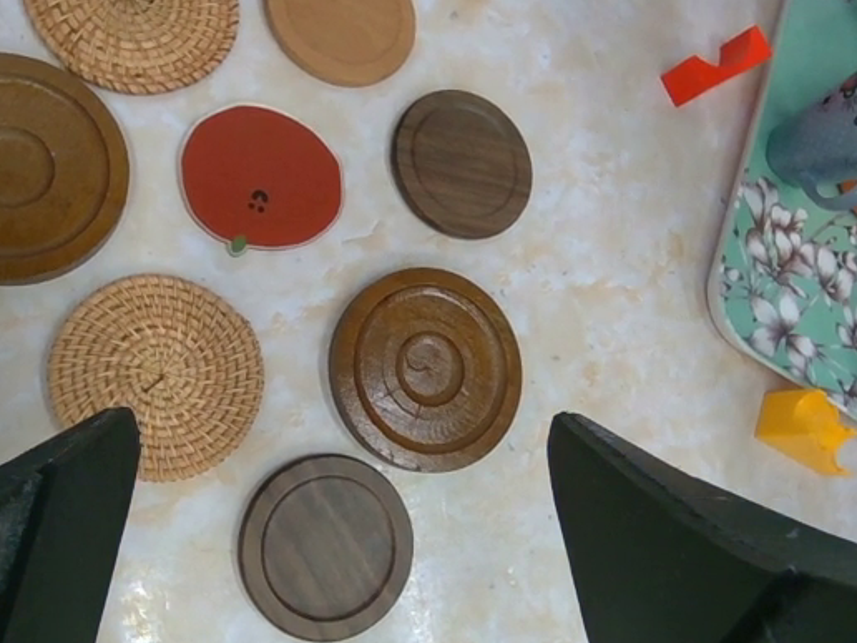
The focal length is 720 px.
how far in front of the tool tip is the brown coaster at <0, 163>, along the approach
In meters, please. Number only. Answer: 0.193
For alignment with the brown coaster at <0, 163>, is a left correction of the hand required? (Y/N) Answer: Y
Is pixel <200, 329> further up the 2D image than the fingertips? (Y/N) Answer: Y
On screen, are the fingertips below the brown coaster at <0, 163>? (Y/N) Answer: Y
